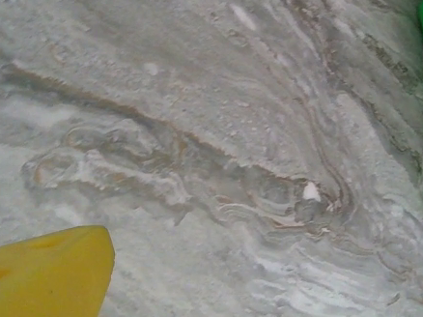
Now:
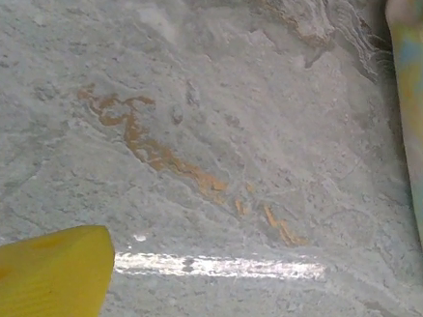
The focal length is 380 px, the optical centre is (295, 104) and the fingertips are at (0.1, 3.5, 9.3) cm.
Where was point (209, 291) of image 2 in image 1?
out of view
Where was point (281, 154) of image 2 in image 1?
[165, 293]
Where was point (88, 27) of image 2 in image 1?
[17, 228]
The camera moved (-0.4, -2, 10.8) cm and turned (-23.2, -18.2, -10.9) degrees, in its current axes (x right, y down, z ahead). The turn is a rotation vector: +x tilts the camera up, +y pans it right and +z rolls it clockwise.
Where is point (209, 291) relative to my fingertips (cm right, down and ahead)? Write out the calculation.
In image 1: out of view, so can't triangulate
Estimated depth ≈ 17.3 cm
Right of the camera = (x − centre x) × depth ÷ focal length = (209 − 295) × 17.3 ÷ 380 = -3.9 cm
Down from the camera = (y − centre y) × depth ÷ focal length = (291 − 104) × 17.3 ÷ 380 = 8.5 cm
Offset = (right, down, depth) − fingertips = (-3.9, 8.5, 17.3) − (0.1, 3.5, 9.3) = (-4.0, 5.0, 8.0) cm
Would the fingertips close on that exact spot? no
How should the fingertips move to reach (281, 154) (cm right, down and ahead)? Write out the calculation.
In image 1: (165, 293)
Lens distortion: small
With the camera's turn undone = (165, 293) rotated by (23.2, 18.2, 10.9) degrees = (282, 107)
Disparity in y = 107 − 154 = -47 px
Pixels from centre = 107 − 104 = 3 px
Depth = (focal length × move down − pixels from centre × move ahead) ÷ disparity = (380 × (-2) − 3 × 10.8) ÷ (-47) = (-760 − 32.4) ÷ (-47) = -792.4 ÷ (-47) = 16.9 cm
Right of the camera = (x − centre x) × depth ÷ focal length = (281 − 295) × 16.9 ÷ 380 = -0.6 cm
Down from the camera = (y − centre y) × depth ÷ focal length = (154 − 104) × 16.9 ÷ 380 = 2.2 cm
Offset = (right, down, depth) − fingertips = (-0.6, 2.2, 16.9) − (0.1, 3.5, 9.3) = (-0.7, -1.3, 7.6) cm
Would the fingertips close on that exact spot? no
